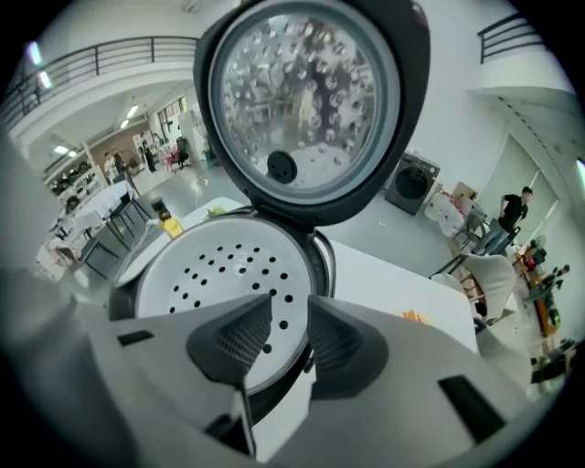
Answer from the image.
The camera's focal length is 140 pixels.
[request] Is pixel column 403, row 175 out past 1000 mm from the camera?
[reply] yes
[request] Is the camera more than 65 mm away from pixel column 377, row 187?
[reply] yes
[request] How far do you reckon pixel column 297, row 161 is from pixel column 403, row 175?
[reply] ~2407 mm
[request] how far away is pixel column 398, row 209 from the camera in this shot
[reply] ~1944 mm
